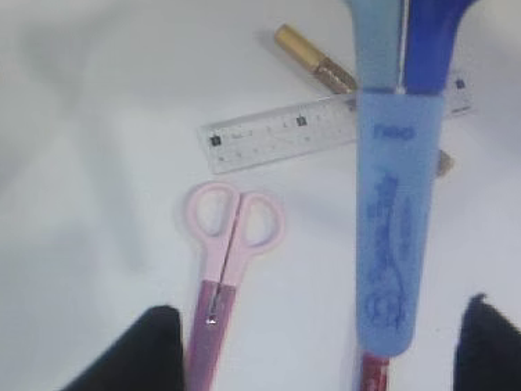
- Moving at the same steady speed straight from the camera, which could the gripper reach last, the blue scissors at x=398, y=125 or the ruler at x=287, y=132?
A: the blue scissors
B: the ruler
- B
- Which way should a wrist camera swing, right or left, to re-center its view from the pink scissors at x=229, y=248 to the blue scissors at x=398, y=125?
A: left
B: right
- B
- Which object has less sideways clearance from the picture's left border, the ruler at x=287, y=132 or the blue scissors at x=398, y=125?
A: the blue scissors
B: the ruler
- B
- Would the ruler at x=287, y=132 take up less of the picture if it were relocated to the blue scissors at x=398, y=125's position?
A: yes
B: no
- B
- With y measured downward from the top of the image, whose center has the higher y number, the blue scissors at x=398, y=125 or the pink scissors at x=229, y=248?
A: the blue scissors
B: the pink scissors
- B
